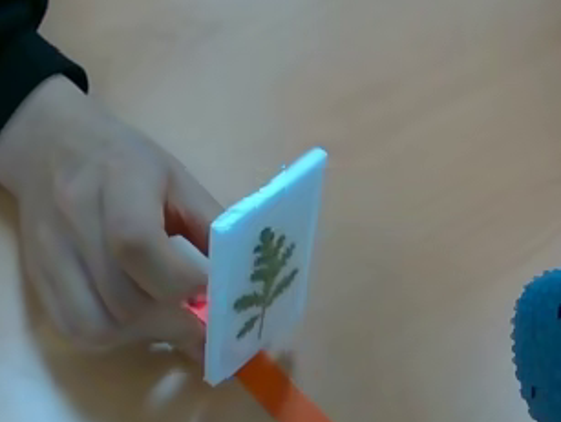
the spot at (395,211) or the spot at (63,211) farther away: spot at (395,211)
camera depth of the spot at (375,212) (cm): 38.8
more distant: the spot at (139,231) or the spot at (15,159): spot at (15,159)
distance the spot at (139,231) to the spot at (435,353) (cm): 15.3
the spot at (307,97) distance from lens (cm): 43.5
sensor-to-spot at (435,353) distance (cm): 33.9
